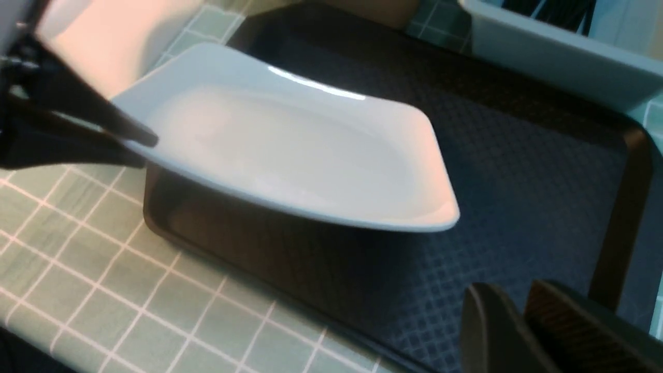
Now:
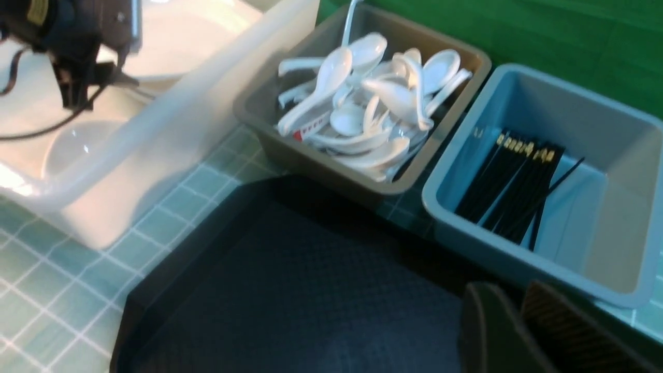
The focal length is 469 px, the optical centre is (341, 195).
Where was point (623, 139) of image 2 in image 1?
out of view
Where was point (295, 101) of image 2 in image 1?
out of view
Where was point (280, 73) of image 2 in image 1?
out of view
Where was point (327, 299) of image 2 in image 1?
hidden
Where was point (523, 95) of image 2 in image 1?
out of view
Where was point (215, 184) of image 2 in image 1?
[223, 24]
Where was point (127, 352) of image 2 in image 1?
[160, 193]
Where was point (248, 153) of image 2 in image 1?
out of view
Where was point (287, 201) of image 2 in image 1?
[304, 33]
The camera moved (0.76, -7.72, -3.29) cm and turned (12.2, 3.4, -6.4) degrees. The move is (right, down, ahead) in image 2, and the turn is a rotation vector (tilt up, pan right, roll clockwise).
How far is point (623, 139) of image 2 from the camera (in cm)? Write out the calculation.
In image 1: out of view, so can't triangulate
Depth ≈ 61.4 cm
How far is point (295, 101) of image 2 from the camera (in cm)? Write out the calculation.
In image 1: out of view, so can't triangulate
Depth ≈ 60.6 cm
